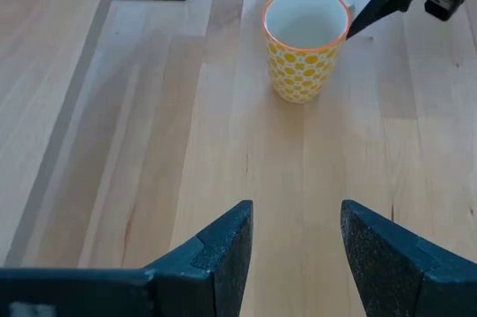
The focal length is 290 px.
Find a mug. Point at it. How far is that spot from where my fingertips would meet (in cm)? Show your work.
Where the fingertips would meet: pixel (296, 210), depth ≈ 11.0 cm
Mug: pixel (307, 23), depth ≈ 31.8 cm
Forward = object depth − fingertip depth = 31.8 − 11.0 = 20.8 cm
Right of the fingertips ≈ 3.2 cm
Down from the fingertips ≈ -17.2 cm
Straight-line distance = √(forward² + right² + down²) = √(20.8² + 3.2² + (-17.2)²) = 27.2 cm
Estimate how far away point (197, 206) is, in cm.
32.0
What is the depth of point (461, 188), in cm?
32.5
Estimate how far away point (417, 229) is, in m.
0.308
